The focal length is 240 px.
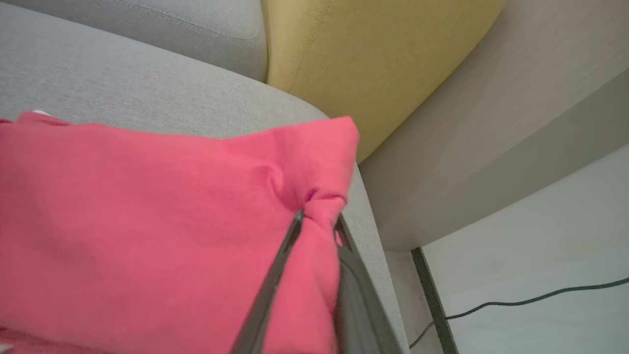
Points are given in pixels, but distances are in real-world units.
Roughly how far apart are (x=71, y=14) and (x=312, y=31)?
0.352m

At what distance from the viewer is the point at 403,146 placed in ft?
1.838

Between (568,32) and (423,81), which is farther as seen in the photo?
(423,81)

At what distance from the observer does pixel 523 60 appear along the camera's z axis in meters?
0.373

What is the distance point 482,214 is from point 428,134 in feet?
0.943

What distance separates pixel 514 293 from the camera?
0.576 metres

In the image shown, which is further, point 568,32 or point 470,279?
point 470,279

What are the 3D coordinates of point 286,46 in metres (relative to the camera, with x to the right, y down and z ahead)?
(-0.051, -0.269, 0.430)

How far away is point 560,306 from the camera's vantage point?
49.2cm

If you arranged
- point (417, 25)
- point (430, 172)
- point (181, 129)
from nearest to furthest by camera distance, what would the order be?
point (181, 129) < point (417, 25) < point (430, 172)

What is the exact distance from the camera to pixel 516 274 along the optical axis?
575mm

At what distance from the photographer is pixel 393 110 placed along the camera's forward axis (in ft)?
1.666

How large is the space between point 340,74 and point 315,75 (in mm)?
45

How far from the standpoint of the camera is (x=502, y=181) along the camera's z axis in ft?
1.550

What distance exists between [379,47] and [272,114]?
0.719ft

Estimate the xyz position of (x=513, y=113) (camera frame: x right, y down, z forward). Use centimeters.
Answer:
(32.2, -13.3, 37.9)

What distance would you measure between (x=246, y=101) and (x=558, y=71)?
449 millimetres

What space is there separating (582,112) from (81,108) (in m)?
0.599

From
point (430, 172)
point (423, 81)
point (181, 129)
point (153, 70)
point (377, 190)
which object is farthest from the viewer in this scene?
point (377, 190)

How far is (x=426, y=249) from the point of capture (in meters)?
0.822

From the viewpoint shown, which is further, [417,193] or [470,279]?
[470,279]

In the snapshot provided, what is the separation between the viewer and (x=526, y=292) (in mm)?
554

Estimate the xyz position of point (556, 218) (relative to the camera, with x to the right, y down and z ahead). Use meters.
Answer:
(0.534, 0.050, 0.512)
